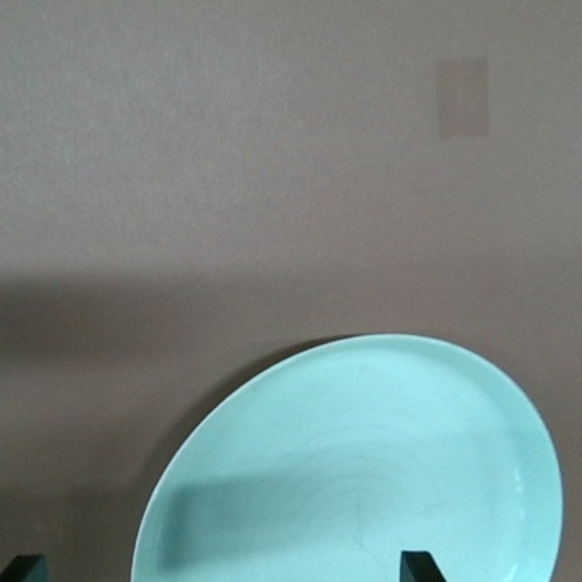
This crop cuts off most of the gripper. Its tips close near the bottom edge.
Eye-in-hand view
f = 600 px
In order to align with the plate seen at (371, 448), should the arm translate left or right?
Right
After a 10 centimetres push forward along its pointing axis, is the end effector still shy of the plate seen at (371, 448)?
No
